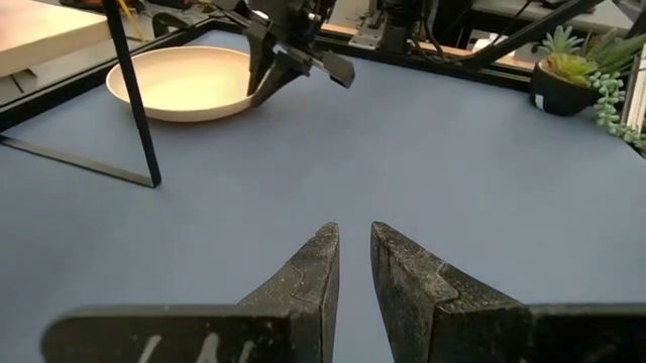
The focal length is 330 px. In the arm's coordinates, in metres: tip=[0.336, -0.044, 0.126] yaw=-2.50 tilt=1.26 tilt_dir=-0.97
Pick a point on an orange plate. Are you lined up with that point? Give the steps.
Orange plate: pixel (192, 77)
Where the gripper would land if it went straight down: below the picture
Offset right in the picture ≈ -0.187 m
Offset up in the picture ≈ 0.383 m
Picture right, in the arm's axes = (cos(yaw), sin(yaw)) = (cos(-2.50), sin(-2.50)) = (-0.801, -0.598)
Picture up, in the arm's axes = (-sin(yaw), cos(yaw)) = (0.598, -0.801)
Move = offset right * picture right + offset up * picture up = -0.187 * (-0.801, -0.598) + 0.383 * (0.598, -0.801) = (0.379, -0.195) m
Target = tip + move = (0.336, -0.044) + (0.379, -0.195) = (0.715, -0.239) m
Length of the move = sqrt(0.379^2 + (-0.195)^2) = 0.426 m
Lined up (within 0.02 m)? 0.426 >= 0.02, so no
